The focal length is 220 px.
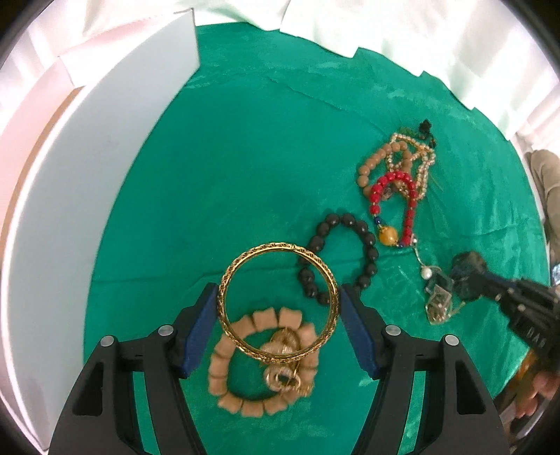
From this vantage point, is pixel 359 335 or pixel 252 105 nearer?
pixel 359 335

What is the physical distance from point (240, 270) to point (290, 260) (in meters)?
0.040

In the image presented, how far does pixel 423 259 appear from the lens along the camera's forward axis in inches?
7.13

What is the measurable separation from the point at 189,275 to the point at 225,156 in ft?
0.362

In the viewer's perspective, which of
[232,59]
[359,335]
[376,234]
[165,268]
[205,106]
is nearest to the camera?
[359,335]

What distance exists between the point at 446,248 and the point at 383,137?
0.149 meters

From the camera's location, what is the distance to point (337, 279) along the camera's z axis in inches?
6.63

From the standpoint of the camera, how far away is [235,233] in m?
0.170

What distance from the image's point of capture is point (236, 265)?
13.0cm

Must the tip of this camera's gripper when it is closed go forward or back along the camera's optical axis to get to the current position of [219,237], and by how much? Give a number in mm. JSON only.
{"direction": "forward", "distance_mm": 38}

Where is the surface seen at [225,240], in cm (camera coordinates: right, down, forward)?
(-4.1, 0.7, 16.8)

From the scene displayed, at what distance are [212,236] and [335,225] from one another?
10.1 cm

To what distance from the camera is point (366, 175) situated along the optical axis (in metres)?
0.192

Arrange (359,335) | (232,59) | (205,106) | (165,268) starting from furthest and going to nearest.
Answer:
(232,59), (205,106), (165,268), (359,335)

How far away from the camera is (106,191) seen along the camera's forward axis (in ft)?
0.493

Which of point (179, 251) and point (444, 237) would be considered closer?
point (179, 251)

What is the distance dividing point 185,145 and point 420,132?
11.90 inches

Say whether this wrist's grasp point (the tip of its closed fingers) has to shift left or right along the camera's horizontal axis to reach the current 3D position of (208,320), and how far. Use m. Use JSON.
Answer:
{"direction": "left", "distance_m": 0.033}

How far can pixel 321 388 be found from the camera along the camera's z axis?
14.1 centimetres

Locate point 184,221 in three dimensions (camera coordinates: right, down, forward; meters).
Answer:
(-0.077, -0.009, 0.169)

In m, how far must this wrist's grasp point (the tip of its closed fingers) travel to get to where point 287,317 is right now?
0.031

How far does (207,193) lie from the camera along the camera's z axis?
0.177 metres

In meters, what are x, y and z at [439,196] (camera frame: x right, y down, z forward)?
(0.195, -0.043, 0.206)

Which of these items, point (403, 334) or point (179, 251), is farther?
point (179, 251)

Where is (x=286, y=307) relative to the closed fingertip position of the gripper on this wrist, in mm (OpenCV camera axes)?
(7, 23, 28)

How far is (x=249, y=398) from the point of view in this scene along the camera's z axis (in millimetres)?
134
